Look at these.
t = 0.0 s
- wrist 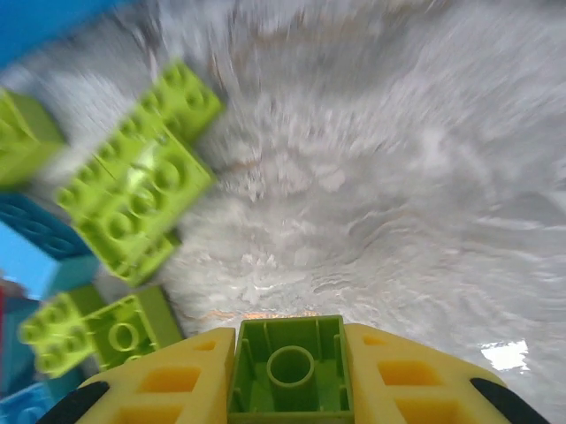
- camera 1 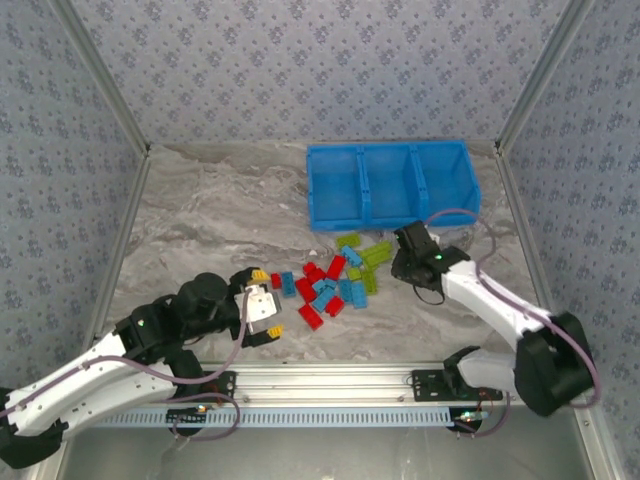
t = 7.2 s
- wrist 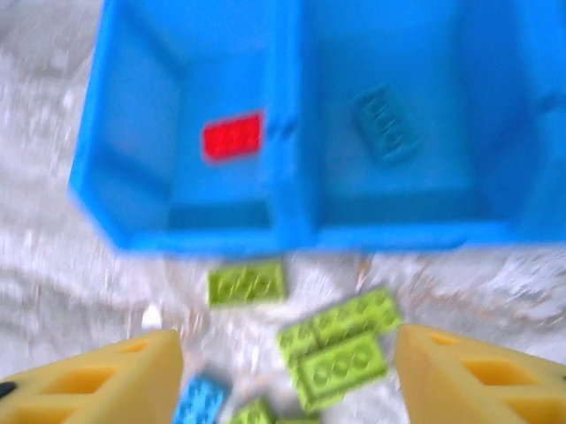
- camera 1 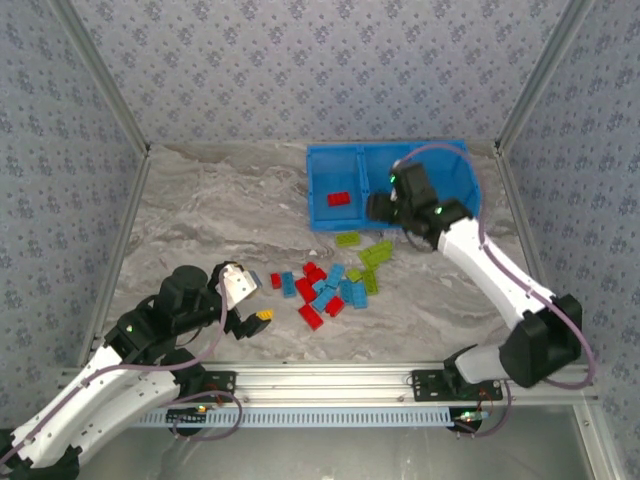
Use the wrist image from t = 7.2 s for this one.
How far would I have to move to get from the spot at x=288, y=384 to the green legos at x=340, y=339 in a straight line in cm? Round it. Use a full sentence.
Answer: The real-world distance between the spot at x=288, y=384 and the green legos at x=340, y=339 is approximately 6 cm.
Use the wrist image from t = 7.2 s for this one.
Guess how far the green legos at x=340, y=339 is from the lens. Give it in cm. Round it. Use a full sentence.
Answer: The distance from the camera to the green legos at x=340, y=339 is 27 cm.
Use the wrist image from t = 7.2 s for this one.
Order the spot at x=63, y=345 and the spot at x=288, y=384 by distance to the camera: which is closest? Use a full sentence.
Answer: Between the spot at x=63, y=345 and the spot at x=288, y=384, the lens is nearest to the spot at x=288, y=384.
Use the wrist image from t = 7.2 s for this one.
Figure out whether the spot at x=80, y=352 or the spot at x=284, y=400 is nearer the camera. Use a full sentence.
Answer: For the spot at x=284, y=400 versus the spot at x=80, y=352, closer to the camera is the spot at x=284, y=400.
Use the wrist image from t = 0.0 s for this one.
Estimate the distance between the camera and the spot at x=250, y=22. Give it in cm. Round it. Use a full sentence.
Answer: The spot at x=250, y=22 lies at roughly 16 cm from the camera.
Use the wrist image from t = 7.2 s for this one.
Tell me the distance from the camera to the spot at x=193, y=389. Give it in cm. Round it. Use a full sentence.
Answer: From the lens, the spot at x=193, y=389 is about 27 cm away.
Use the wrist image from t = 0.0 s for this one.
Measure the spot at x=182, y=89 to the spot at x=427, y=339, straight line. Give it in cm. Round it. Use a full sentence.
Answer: As the crow flies, the spot at x=182, y=89 to the spot at x=427, y=339 is 16 cm.
